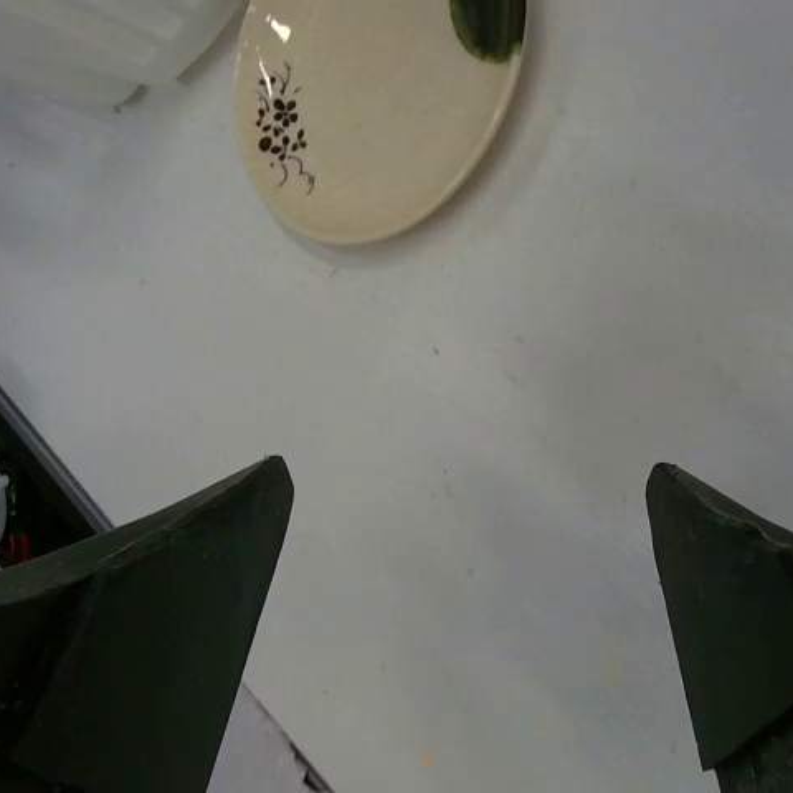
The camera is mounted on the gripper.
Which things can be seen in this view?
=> There is a cream plate with a dark floral design and something dark green at its top, part of a white plastic container, and two dark gripper fingers.
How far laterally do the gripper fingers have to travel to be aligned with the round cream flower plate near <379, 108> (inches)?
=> 1.8 to the left
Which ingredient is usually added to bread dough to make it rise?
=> Yeast
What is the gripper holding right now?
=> Nothing
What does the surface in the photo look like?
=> It is a flat white surface with small specks and faint stains.
